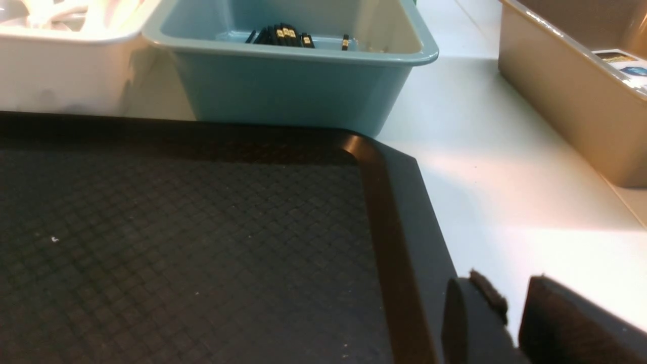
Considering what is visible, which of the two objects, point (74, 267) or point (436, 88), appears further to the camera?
point (436, 88)

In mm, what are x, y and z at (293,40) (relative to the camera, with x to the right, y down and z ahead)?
(-49, -187, 571)

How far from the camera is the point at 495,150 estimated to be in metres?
0.44

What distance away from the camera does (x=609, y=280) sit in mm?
317

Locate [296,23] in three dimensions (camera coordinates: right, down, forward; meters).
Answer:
(-0.048, -0.219, 0.603)

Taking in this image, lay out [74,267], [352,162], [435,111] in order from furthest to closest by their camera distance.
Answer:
[435,111] → [352,162] → [74,267]

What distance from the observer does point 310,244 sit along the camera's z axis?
31.1cm

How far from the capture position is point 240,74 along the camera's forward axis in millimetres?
360

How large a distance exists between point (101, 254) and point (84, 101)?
0.17 metres

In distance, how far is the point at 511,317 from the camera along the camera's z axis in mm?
286

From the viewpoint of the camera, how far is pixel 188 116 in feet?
1.39

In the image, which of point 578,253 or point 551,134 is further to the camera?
point 551,134

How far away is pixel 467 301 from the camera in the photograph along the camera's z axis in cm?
9.6

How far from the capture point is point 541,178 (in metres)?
0.41

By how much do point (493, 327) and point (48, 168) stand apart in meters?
0.36

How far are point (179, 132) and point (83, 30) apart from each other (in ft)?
0.48

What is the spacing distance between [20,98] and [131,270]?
0.21m

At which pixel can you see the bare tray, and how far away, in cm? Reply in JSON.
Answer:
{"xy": [399, 242], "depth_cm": 29.4}
